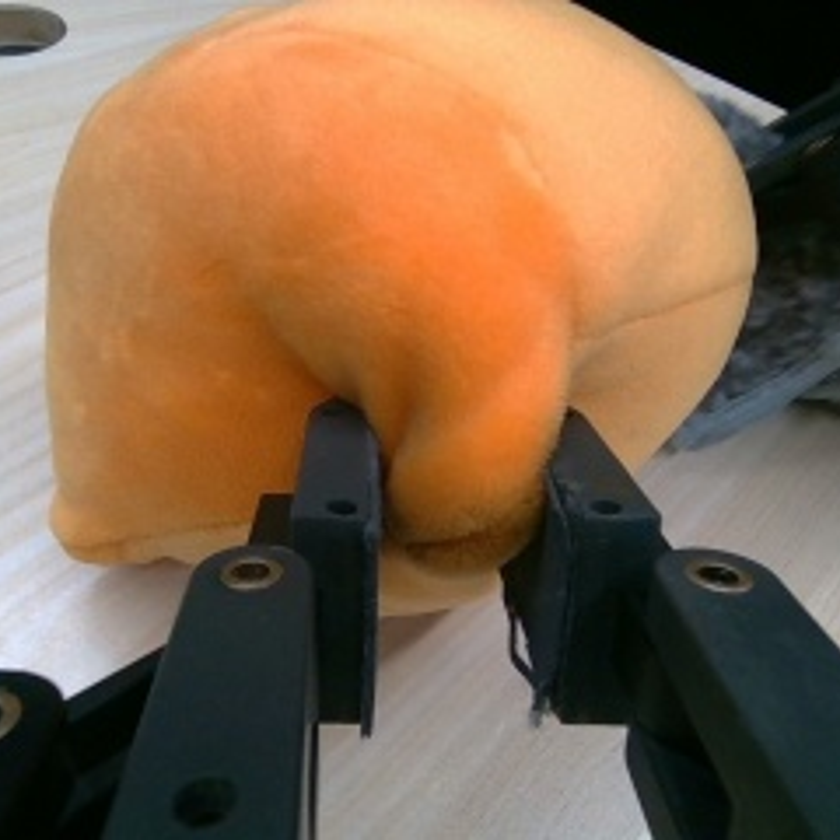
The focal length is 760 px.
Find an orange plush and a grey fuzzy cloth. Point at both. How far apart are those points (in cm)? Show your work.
Orange plush: pixel (404, 201), depth ≈ 7.9 cm
Grey fuzzy cloth: pixel (831, 355), depth ≈ 17.4 cm
Offset across the image ≈ 10.3 cm
Depth offset = 17.4 - 7.9 = 9.5 cm
Distance = √(offset across the image² + depth offset²) = √(10.3² + 9.5²) = 14.0 cm
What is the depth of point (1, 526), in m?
0.168
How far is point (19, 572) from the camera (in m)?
0.161
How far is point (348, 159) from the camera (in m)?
0.080
